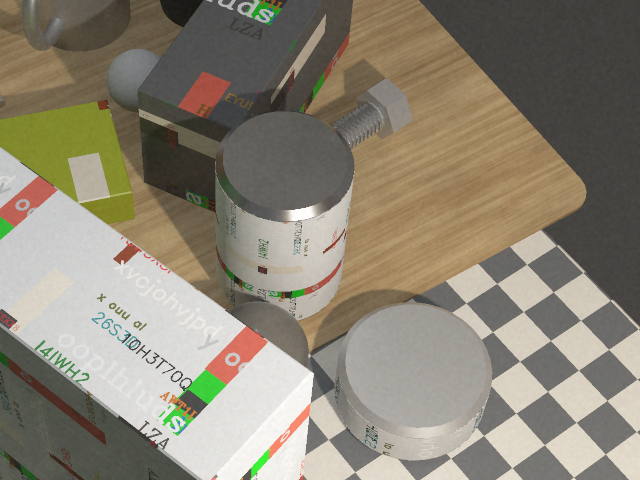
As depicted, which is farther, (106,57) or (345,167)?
(106,57)

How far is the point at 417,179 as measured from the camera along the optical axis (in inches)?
35.34

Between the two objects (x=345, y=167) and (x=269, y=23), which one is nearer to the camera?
(x=345, y=167)

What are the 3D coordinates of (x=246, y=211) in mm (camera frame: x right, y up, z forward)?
(-38, 15, 747)

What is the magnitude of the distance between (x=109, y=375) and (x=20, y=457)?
0.12 metres

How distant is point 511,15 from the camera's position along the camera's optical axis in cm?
217.1

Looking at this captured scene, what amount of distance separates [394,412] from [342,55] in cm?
28.3

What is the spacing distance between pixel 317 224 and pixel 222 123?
0.09 meters

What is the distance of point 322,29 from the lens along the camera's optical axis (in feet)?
2.89

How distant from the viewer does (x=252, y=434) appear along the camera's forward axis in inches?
18.32

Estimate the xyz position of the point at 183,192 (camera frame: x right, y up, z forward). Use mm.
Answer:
(-83, 29, 872)

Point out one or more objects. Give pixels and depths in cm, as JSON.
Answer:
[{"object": "can", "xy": [412, 380], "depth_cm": 78.0}]

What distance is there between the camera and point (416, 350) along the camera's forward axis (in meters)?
0.79

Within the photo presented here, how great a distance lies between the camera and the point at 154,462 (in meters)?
0.47

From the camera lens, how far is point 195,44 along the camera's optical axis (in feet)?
2.73

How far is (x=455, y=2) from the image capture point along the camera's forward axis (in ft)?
7.15

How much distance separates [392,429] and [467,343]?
6.8 centimetres

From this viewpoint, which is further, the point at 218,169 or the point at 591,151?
the point at 591,151
